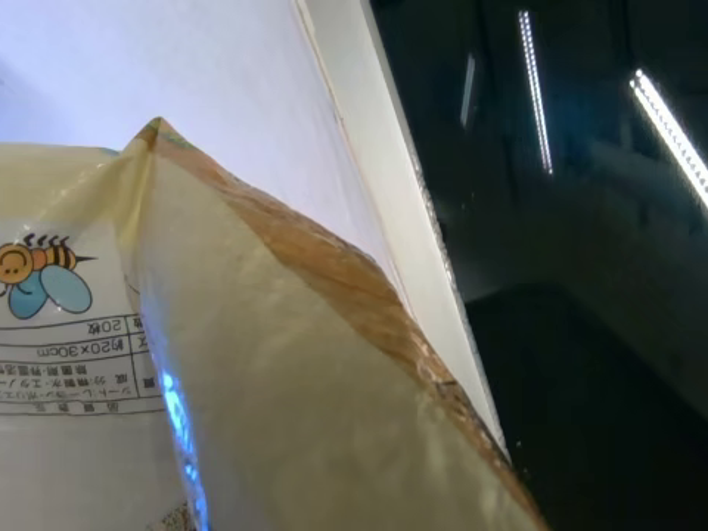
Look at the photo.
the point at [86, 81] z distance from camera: 16.2 cm
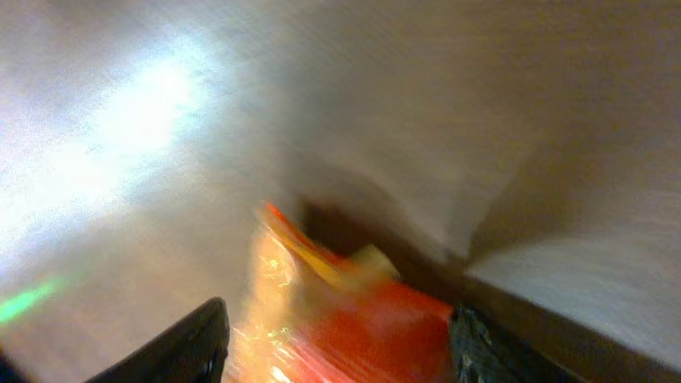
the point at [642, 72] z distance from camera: 7.6 cm
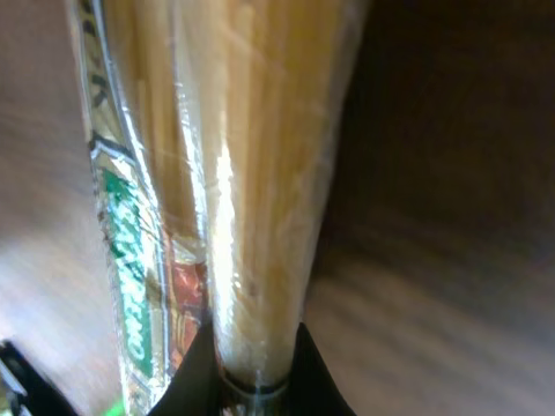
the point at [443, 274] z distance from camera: 8.2 cm
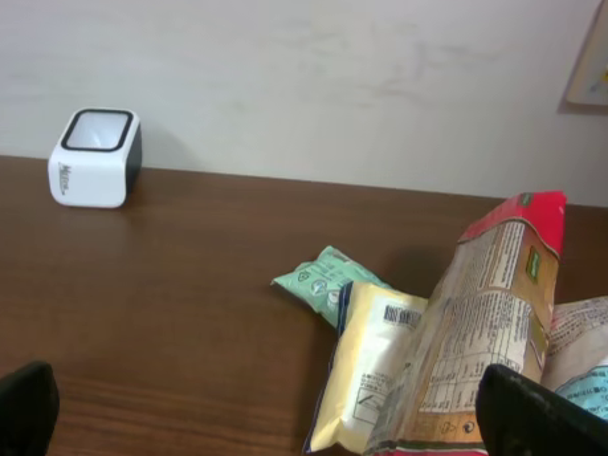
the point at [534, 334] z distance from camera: 23.4 cm
